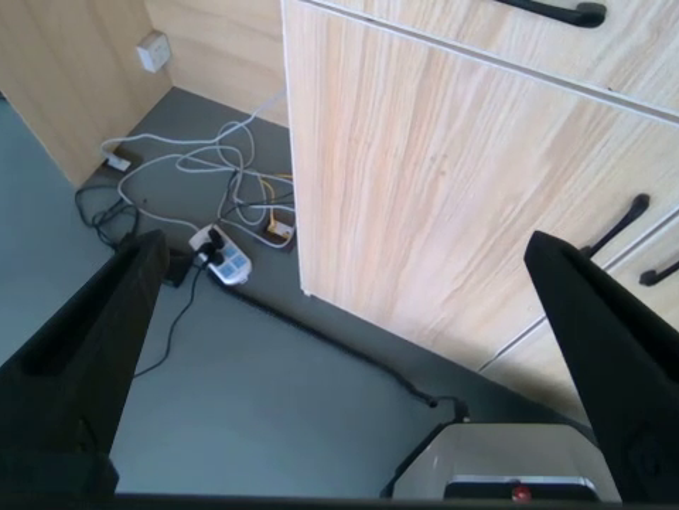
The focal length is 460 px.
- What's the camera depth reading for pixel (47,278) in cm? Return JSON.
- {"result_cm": 105.9}
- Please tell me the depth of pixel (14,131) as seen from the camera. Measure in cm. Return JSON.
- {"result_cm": 124.3}
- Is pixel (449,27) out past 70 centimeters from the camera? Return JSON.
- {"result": false}
